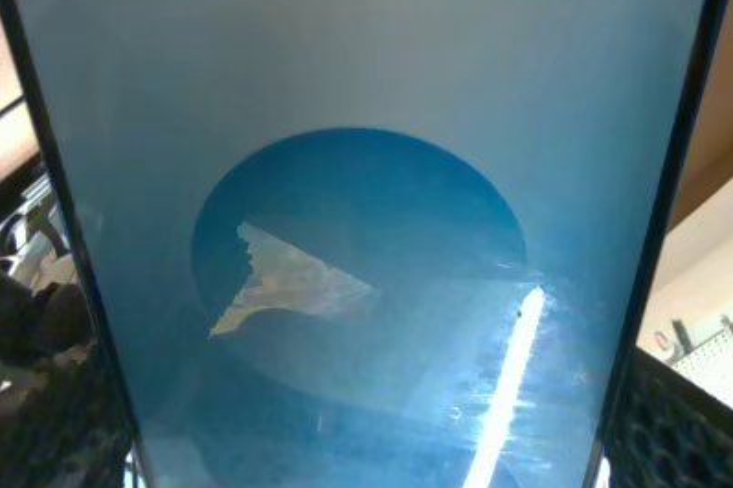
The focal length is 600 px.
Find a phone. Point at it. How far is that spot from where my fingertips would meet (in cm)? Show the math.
Where the fingertips would meet: at (375, 371), depth ≈ 9.5 cm
Phone: at (362, 52), depth ≈ 6.7 cm
Forward = object depth − fingertip depth = 6.7 − 9.5 = -2.8 cm
Right of the fingertips ≈ -0.1 cm
Down from the fingertips ≈ -4.6 cm
Straight-line distance = √(forward² + right² + down²) = √((-2.8)² + (-0.1)² + (-4.6)²) = 5.4 cm
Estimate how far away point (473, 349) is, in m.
0.086
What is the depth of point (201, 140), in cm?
7.2
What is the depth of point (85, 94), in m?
0.070
